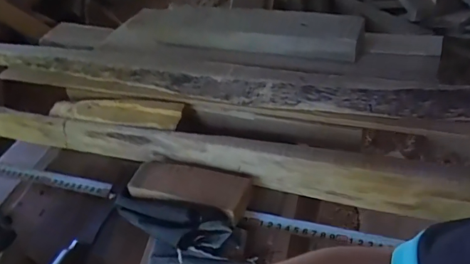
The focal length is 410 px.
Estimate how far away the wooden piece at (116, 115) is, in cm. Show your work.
Edges: (54, 104), (181, 117)
Actual size ≈ 17.9 cm
Size in pixels = sqrt((181 - 54)^2 + (117 - 104)^2) = 128 px
Distance = focal length * actual size / size in pixels = 410 * 17.9 / 128 = 57.3 cm
